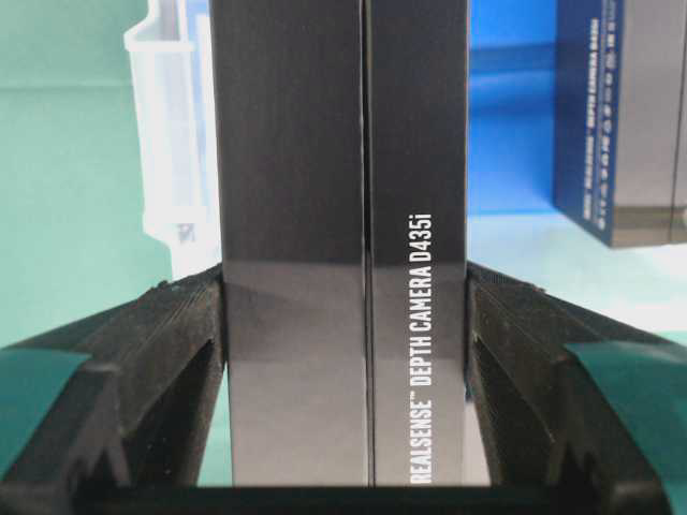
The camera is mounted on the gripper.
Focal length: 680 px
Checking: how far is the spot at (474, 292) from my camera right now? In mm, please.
The camera is 151 mm from the spot at (474, 292).
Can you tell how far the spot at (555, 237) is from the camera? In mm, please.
Estimated at 433 mm.
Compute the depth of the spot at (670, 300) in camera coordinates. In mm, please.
333 mm from the camera.
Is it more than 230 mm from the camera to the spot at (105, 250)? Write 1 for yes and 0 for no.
1
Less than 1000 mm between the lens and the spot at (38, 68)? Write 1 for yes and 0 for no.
1
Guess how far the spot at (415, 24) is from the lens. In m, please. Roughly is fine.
It's roughly 0.14 m from the lens.
